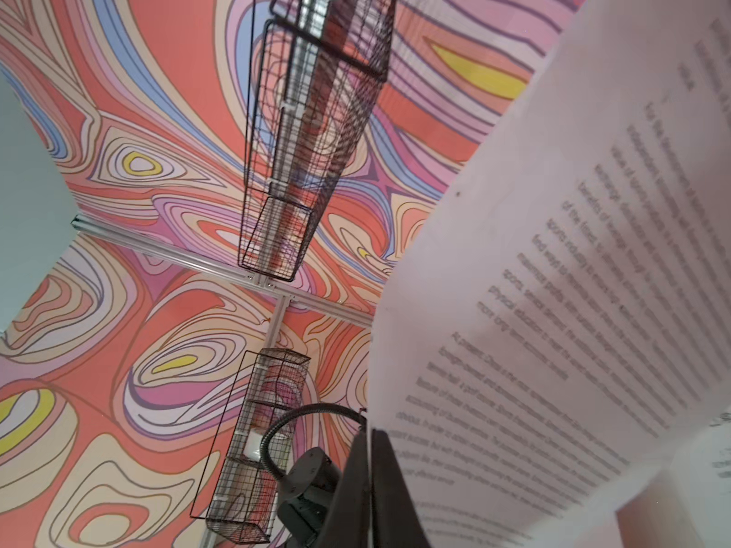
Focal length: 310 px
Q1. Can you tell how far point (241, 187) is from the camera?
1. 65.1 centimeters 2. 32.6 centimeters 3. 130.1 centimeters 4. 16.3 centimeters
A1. 1

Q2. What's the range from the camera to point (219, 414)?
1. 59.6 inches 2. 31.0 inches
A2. 2

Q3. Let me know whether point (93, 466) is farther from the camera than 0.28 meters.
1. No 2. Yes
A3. 2

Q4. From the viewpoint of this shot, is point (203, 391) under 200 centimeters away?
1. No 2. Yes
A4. 2

